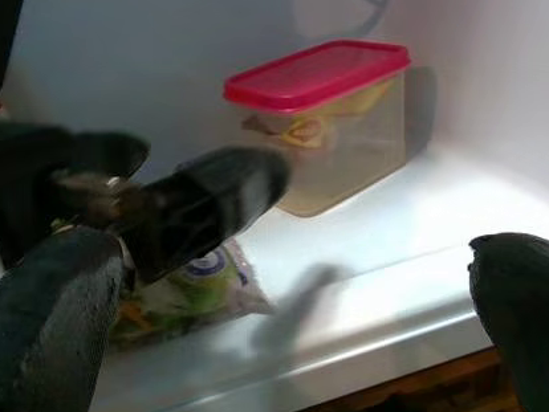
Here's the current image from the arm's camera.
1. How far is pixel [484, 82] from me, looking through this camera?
25.2 cm.
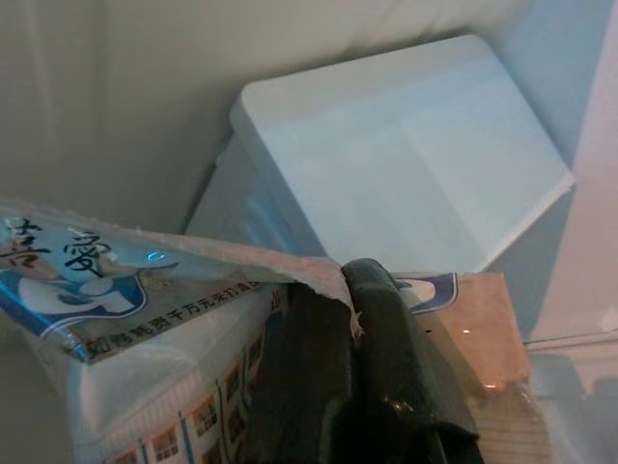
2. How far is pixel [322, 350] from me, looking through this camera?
6.2 cm.
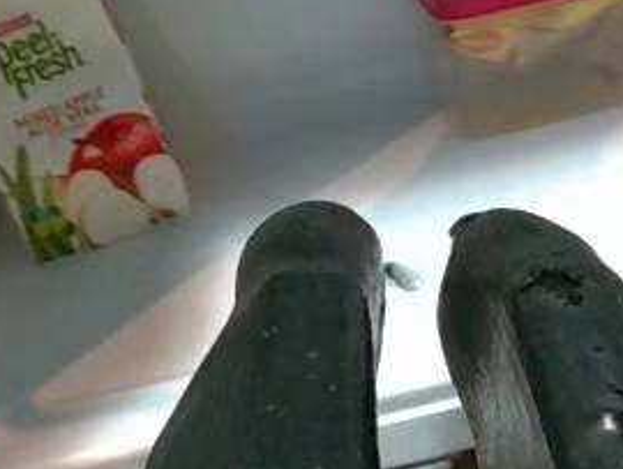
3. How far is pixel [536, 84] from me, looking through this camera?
42.3 cm.
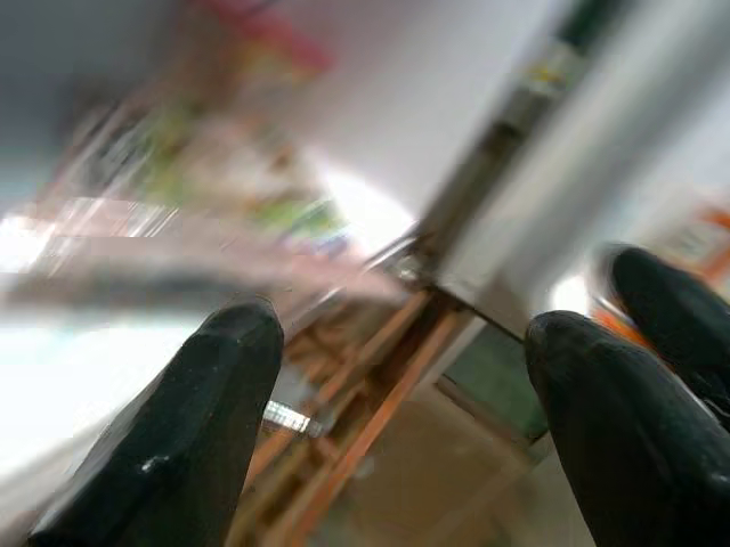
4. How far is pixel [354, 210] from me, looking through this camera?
32.1 cm.
